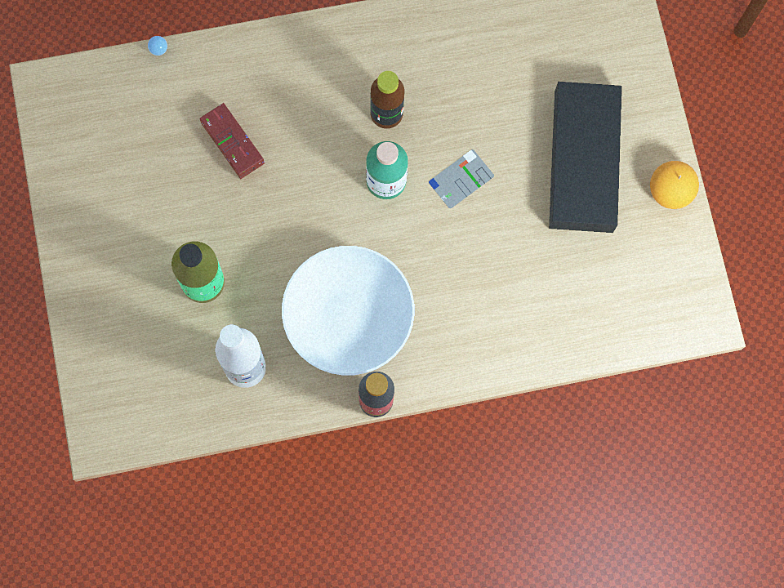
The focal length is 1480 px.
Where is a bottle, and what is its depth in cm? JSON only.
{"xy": [198, 272], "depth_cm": 204.7}
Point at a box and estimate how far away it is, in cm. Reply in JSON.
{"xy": [585, 157], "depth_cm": 218.9}
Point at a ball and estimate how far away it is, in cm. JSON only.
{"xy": [157, 46], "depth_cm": 223.3}
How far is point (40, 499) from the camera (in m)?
2.880
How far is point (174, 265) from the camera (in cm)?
206.2
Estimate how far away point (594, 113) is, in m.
2.205
